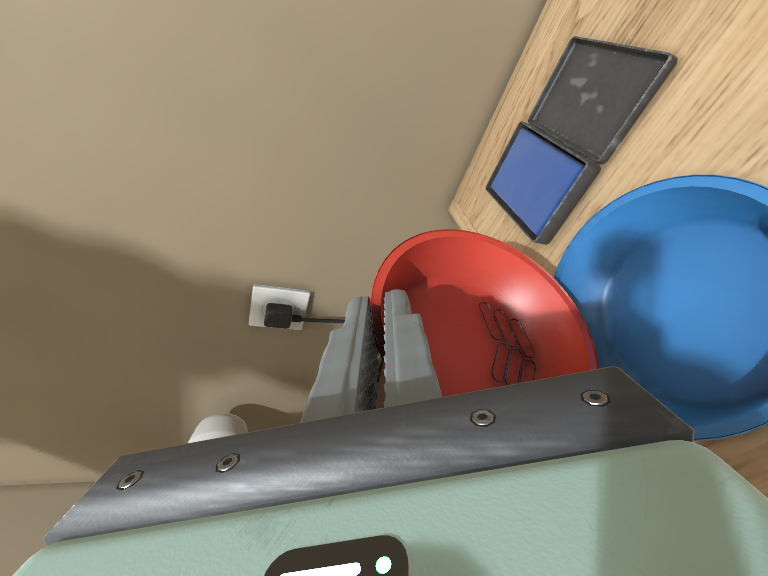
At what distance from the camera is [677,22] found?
0.732ft

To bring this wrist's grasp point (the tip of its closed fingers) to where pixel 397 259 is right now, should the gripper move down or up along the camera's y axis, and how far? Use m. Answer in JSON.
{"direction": "up", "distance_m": 0.030}

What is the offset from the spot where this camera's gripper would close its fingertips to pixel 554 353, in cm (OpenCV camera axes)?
(10.6, 2.6, 2.8)

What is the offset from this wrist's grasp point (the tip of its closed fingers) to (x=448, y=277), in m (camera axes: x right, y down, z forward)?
(0.046, -0.021, 0.055)

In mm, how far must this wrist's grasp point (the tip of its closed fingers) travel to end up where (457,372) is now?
60

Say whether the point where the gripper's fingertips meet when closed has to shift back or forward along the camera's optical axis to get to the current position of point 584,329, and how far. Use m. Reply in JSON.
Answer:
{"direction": "forward", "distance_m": 0.021}

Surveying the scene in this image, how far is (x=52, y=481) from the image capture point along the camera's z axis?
2.506ft

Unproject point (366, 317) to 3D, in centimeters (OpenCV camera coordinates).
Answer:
(-0.8, 1.3, 15.5)

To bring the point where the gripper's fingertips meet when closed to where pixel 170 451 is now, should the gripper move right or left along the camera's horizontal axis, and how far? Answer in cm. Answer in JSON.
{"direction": "left", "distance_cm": 4.5}

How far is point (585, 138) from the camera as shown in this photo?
0.904 ft

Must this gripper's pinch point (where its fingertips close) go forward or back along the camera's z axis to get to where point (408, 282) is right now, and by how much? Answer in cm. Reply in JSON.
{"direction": "forward", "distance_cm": 3.9}

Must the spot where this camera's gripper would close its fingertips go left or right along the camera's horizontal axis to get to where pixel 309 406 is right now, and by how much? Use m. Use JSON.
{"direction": "left", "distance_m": 0.020}

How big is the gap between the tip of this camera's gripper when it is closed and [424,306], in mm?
47

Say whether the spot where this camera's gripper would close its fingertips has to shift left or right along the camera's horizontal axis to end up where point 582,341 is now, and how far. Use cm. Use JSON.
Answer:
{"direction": "right", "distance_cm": 11.7}

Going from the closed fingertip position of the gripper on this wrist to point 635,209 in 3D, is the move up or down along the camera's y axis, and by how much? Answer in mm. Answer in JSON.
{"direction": "up", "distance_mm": 60}

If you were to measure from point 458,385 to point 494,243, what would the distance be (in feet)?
0.310

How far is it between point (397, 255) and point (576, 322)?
0.115 m

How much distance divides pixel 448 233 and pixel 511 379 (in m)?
0.098

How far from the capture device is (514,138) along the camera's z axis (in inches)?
13.57

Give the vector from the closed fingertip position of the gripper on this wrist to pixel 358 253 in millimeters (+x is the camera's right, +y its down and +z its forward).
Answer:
(-36, -65, 323)
